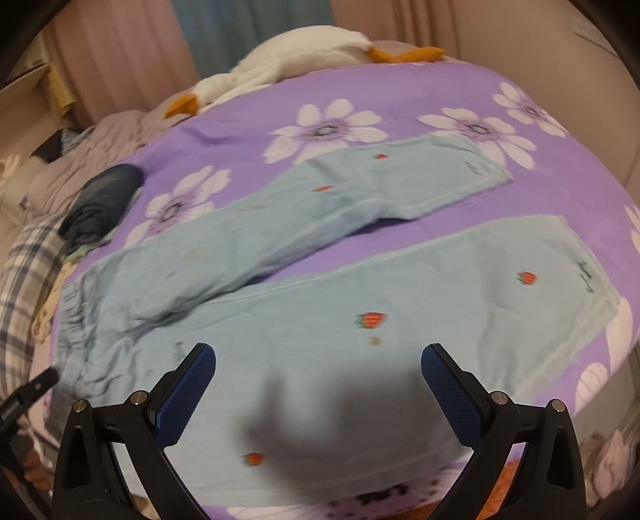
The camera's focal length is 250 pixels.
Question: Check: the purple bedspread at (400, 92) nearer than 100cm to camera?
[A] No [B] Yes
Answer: B

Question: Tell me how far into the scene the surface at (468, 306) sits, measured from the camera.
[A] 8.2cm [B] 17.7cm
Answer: B

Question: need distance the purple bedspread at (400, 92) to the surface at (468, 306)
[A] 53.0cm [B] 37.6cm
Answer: A

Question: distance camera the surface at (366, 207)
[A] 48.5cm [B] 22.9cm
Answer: B

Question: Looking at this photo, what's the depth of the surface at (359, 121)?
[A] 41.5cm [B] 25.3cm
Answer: A

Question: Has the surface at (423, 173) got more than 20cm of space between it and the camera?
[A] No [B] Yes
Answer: B

